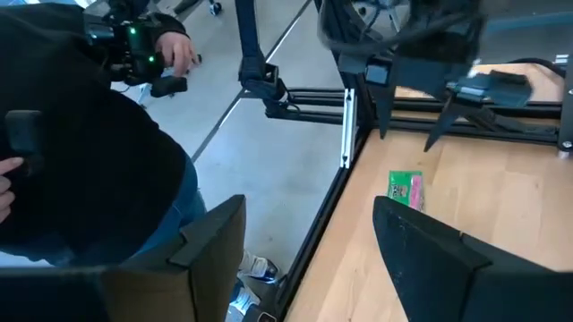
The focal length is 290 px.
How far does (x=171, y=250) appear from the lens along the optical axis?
0.214ft

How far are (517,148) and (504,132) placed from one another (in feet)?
0.10

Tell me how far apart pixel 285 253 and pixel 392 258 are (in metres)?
1.45

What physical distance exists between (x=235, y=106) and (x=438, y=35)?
7.779 ft

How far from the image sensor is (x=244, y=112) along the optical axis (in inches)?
94.96

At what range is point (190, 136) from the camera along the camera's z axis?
2541 mm

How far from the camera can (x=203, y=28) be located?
420.3 centimetres

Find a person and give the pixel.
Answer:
[81,170]

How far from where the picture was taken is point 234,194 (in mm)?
1887

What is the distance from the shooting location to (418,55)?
23.7 cm

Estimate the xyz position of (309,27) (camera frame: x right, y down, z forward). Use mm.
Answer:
(235, -1293, 2832)

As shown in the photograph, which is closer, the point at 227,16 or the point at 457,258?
the point at 457,258

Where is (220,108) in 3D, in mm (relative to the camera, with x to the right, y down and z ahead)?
(-579, -456, 2609)

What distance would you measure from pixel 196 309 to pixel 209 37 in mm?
4273

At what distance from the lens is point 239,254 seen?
0.312 ft

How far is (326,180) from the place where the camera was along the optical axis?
5.340 feet

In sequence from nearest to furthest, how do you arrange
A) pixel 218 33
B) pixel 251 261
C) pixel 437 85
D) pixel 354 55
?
pixel 437 85 → pixel 354 55 → pixel 251 261 → pixel 218 33

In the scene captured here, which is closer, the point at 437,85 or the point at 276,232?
the point at 437,85
